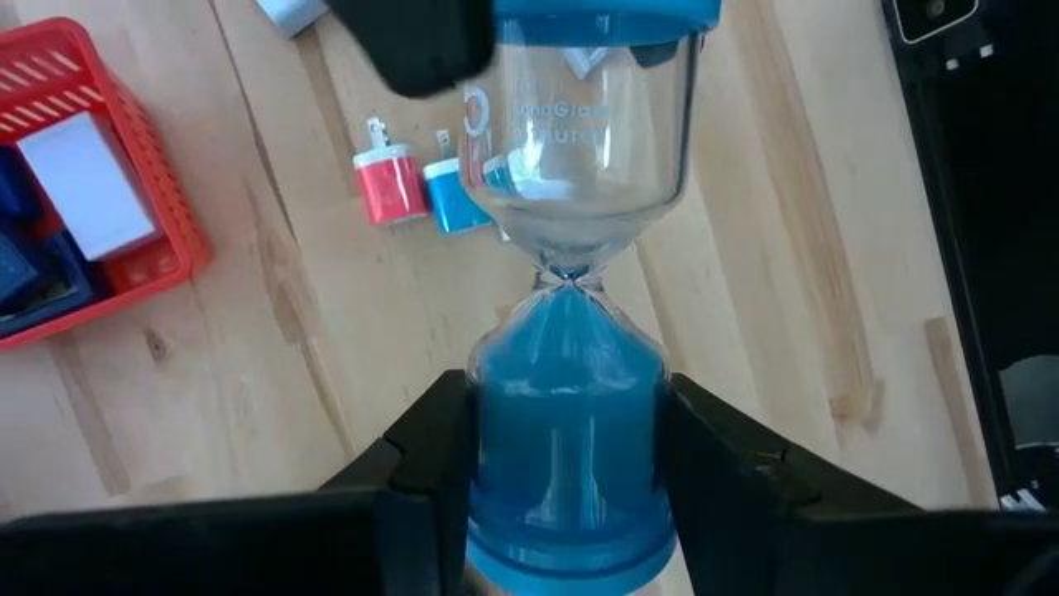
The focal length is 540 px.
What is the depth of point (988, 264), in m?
0.332
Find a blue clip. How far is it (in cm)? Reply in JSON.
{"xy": [447, 192], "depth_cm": 25.6}
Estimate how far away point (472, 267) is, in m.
0.290
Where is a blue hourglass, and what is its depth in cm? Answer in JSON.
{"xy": [581, 134], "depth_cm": 8.0}
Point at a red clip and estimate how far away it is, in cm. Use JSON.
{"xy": [389, 182], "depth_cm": 25.2}
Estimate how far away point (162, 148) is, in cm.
26.5
